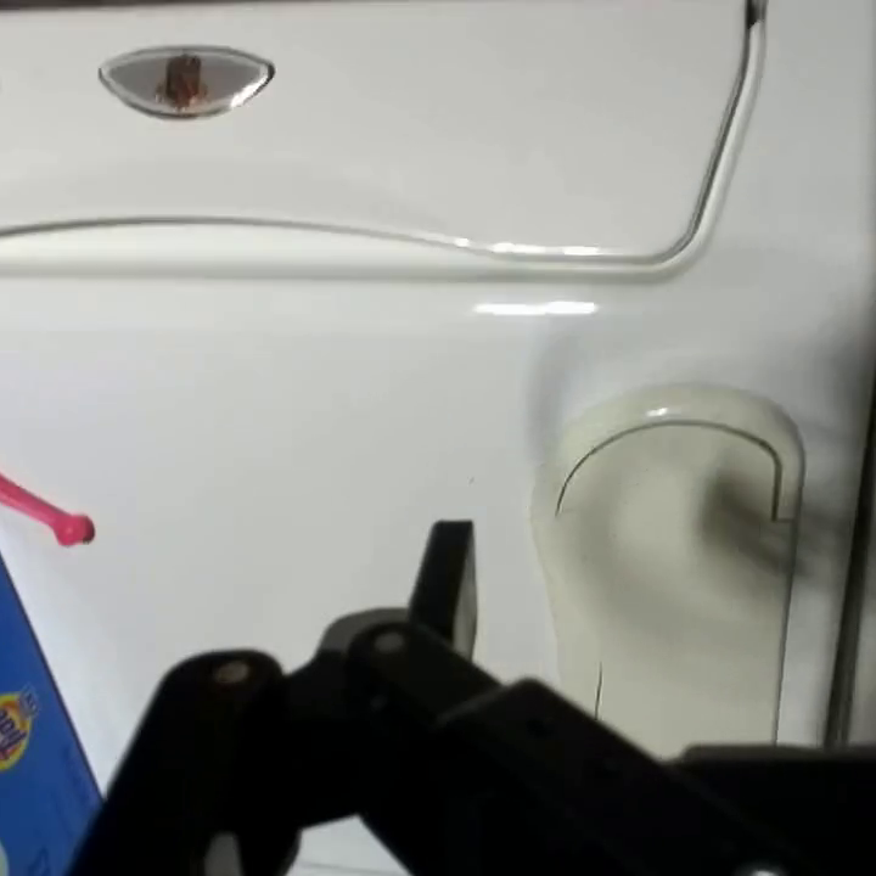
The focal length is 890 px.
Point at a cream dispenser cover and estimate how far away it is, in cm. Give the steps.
Position in the image: (673, 608)
Edge pixels: (538, 557), (791, 579)
Apparent size = √((791 − 538)² + (579 − 557)²) = 254 px
Real size ≈ 13.1 cm
Distance = focal length × real size ÷ apparent size = 890 × 13.1 ÷ 254 = 45.9 cm
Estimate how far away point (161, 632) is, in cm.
55.3
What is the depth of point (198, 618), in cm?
54.3
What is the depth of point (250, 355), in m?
0.460
